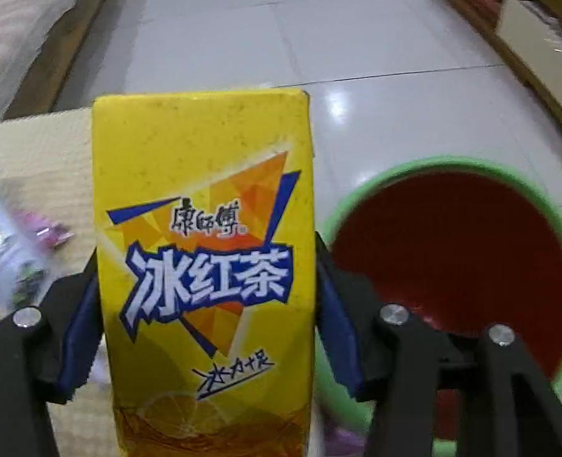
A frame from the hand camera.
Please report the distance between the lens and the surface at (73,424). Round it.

23 cm

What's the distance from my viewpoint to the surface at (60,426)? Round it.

23 cm

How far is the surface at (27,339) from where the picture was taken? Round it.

6 cm

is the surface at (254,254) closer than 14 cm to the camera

yes

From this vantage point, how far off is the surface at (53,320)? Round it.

7 cm

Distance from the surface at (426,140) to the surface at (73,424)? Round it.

99 cm

